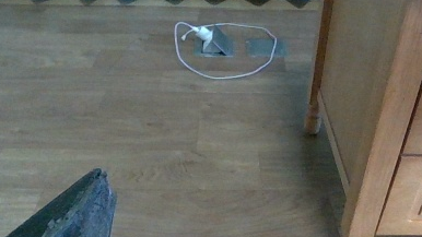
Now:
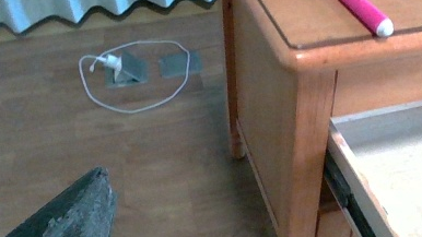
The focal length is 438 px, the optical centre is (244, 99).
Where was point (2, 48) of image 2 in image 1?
[108, 10]
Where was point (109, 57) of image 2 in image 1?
[202, 28]
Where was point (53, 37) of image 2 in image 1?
[152, 8]
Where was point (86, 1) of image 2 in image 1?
out of view
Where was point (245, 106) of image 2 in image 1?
[333, 68]
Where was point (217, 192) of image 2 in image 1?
[285, 159]
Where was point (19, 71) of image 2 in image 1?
[119, 30]
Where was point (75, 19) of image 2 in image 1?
out of view
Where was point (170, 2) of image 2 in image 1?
out of view
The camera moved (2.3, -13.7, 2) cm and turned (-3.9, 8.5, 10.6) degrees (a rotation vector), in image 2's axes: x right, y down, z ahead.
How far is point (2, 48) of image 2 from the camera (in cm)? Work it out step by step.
Match in image 1: (108, 10)
Lens distortion: small
With the camera's turn undone = (108, 10) rotated by (3.9, -8.5, -10.6) degrees = (12, 7)
Parallax in y = 7 - 48 = -41 px
Pixels from centre = 7 - 99 = -92 px
Depth = (focal length × move down - pixels from centre × move ahead) / parallax = (438 × (-13.7) - (-92) × 2) / (-41) = (-6000.6 - (-184)) / (-41) = -5816.6 / (-41) = 141.9 cm
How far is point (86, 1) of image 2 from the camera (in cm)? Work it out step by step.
Match in image 1: out of view, so can't triangulate
Depth ≈ 148.1 cm
